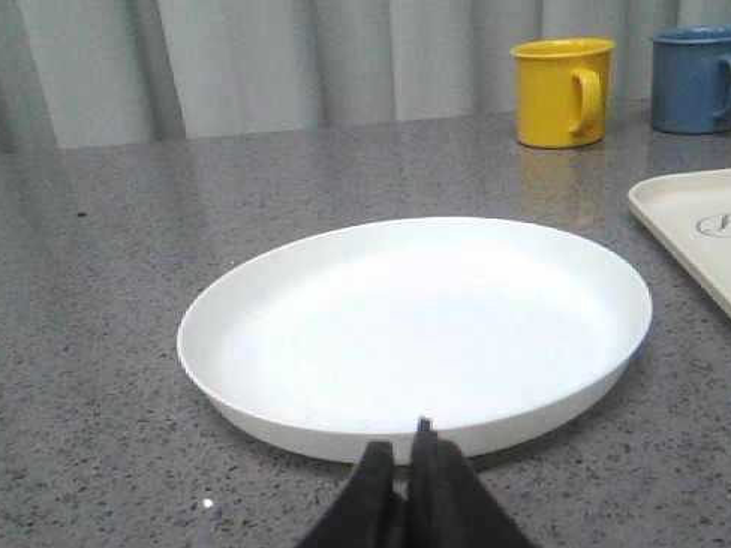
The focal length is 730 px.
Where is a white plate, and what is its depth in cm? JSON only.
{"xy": [414, 331], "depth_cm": 31.2}
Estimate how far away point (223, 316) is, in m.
0.318
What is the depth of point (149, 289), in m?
0.383
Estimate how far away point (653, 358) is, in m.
0.278
